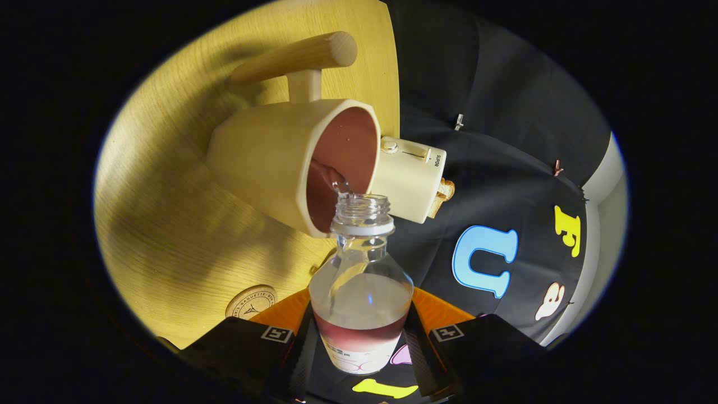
How far is the cream toaster near x=409, y=179 from me, looking through this camera?
34.1 cm

Can you tell if the round coaster near x=251, y=302 is closer to the camera than the bottle near x=360, y=297? Reply YES or NO.
NO

How far from the camera would you say the surface at x=391, y=86 is?
37.2 cm

The surface at x=454, y=111 — depth?
80.3 cm

What is the distance between the bottle near x=360, y=297 and the round coaster near x=251, y=302, measured point to point?
19.5 cm

Can you tell me which is farther away, the surface at x=244, y=251 or the surface at x=497, y=242?
The surface at x=497, y=242

